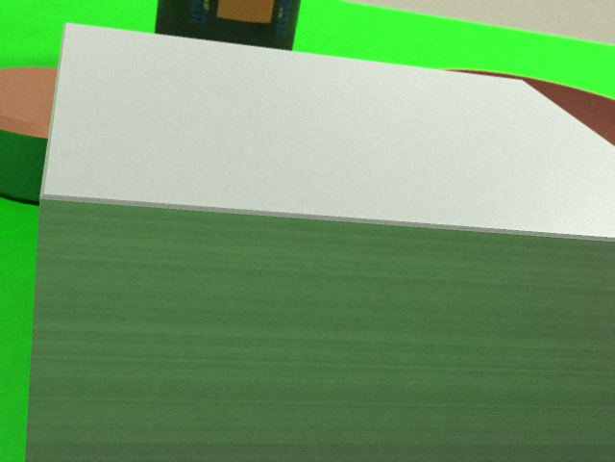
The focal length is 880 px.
Question: distance from camera to pixel (179, 67)? Roughly is fine. Don't use digits.
Answer: eleven inches

Question: distance from camera to pixel (490, 87)? Roughly is fine. Don't use digits.
Answer: thirteen inches

Question: distance from camera to pixel (117, 115)? Roughly is fine. Don't use digits.
Answer: nine inches

Question: distance from camera to pixel (555, 390)? Roughly is fine. Don't use digits.
Answer: nine inches

Question: distance from camera to pixel (84, 49)? Roughly is fine. Don't use digits.
Answer: eleven inches

Question: distance from camera to pixel (40, 84)? Roughly is fine. Don't use digits.
Answer: fifteen inches

Question: Guess how far pixel (82, 307) is from the lens. Roughly is fine. Don't use digits.
Answer: eight inches

